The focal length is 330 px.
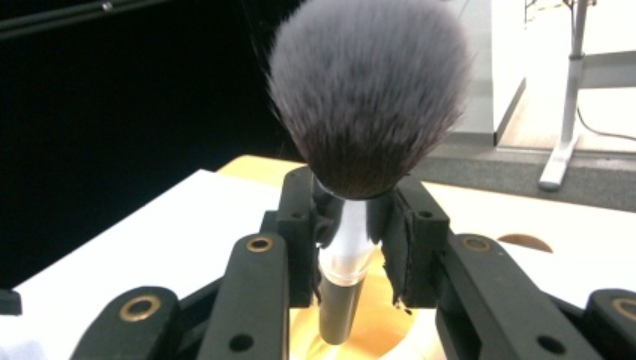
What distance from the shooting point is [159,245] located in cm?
45.1

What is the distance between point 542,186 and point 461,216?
43.73 inches

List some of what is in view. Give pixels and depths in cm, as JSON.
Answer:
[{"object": "silver ferrule", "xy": [345, 240], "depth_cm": 9.2}]

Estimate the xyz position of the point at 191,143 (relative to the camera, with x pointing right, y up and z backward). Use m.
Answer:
(-0.488, 0.146, -1.265)

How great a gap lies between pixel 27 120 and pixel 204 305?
1.146 m

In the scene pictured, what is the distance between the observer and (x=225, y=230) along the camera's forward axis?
441 millimetres

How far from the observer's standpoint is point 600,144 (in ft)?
4.394

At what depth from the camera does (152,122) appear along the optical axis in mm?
1139

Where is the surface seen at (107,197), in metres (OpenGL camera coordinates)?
(-0.690, -0.054, -1.066)

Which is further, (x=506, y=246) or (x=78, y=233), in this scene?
(x=78, y=233)

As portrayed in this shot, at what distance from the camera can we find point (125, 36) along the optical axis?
1.043 metres

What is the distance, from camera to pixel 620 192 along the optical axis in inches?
43.83

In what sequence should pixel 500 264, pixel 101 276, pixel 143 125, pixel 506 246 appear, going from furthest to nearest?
pixel 143 125
pixel 101 276
pixel 506 246
pixel 500 264

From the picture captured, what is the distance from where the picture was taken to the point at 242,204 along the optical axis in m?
0.487

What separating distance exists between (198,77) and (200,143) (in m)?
0.254

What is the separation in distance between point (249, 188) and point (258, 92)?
1.033 meters

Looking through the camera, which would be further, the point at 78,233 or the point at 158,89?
the point at 158,89

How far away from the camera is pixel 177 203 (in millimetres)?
542
